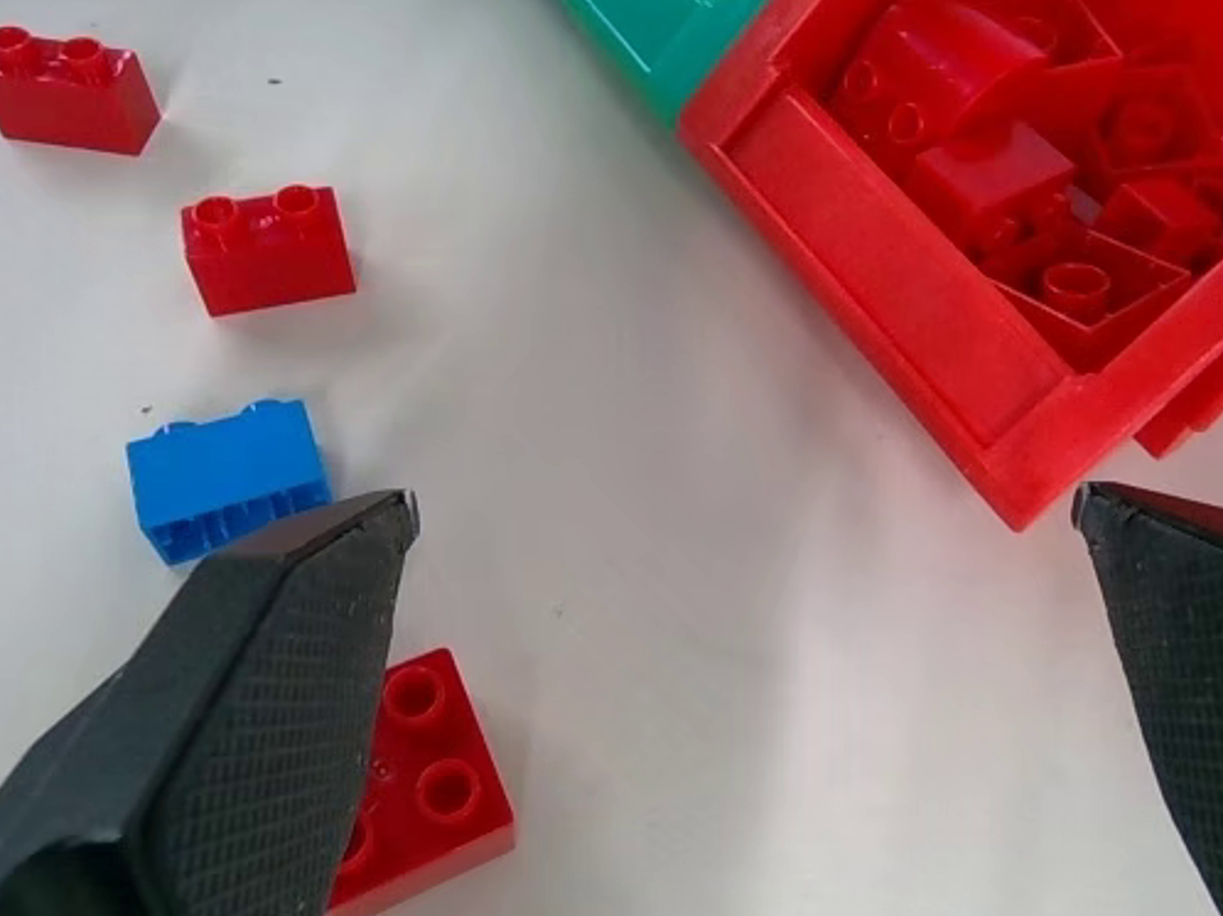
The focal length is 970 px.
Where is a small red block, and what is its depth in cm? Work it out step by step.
Position in the image: (259, 251)
Opposite edges: (189, 260), (341, 235)
Apparent size = √((341 - 189)² + (260 - 235)²) = 154 px
Real size ≈ 3.1 cm
Distance = focal length · real size / apparent size = 970 · 3.1 / 154 = 19.5 cm
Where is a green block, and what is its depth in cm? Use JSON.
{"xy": [666, 11], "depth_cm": 23.5}
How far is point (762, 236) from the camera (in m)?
0.224
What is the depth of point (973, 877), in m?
0.167
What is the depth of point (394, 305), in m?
0.222
